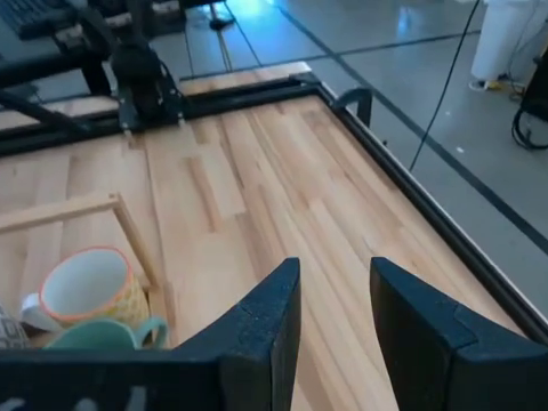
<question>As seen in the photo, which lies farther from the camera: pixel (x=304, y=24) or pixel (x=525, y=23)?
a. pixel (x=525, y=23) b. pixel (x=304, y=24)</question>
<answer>b</answer>
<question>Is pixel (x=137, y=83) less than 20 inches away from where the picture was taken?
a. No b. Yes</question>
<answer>a</answer>
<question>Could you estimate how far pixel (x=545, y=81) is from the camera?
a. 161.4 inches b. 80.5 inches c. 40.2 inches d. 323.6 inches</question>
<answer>b</answer>
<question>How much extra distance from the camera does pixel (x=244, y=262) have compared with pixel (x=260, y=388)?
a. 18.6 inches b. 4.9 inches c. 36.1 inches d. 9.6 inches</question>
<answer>a</answer>
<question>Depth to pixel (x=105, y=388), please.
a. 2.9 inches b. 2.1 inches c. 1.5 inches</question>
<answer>c</answer>
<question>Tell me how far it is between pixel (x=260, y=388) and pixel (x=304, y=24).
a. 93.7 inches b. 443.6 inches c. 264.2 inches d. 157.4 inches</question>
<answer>d</answer>
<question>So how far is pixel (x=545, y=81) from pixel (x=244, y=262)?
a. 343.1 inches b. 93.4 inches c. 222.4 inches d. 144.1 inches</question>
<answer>b</answer>
